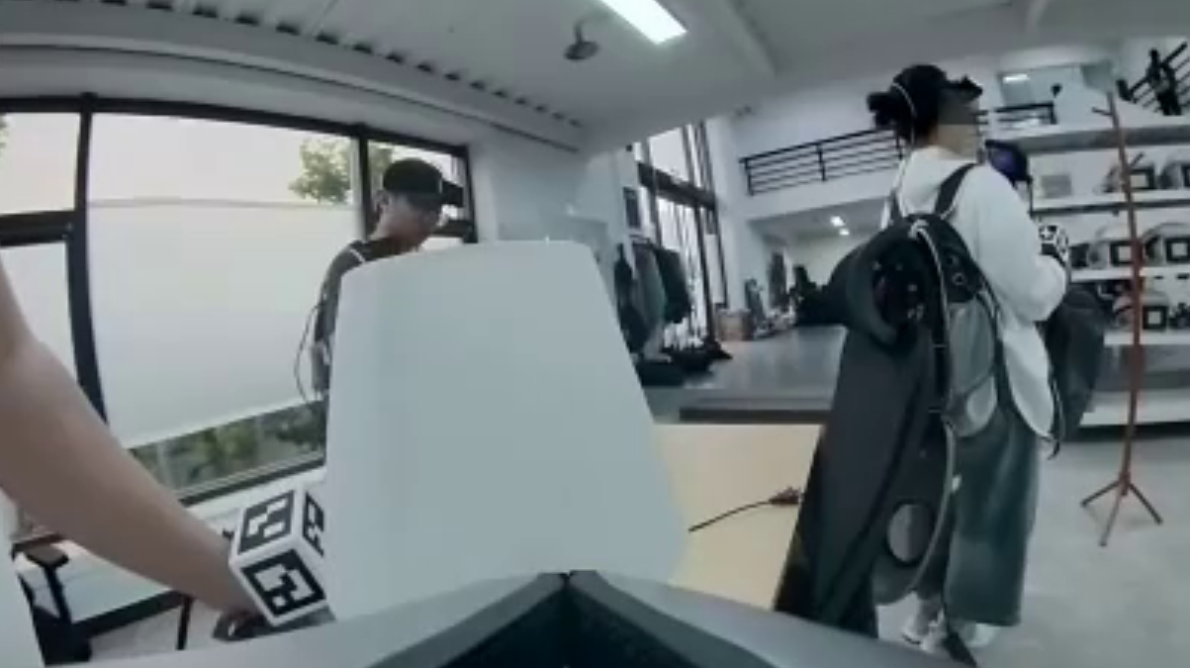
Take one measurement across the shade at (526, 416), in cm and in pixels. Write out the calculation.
True size ~ 15.7 cm
Endpoints: (327, 443), (644, 401)
Size in pixels = sqrt((644 - 327)**2 + (443 - 401)**2) = 320 px
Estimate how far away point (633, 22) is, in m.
1.945
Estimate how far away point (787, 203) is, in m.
4.961
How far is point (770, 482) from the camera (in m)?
0.720
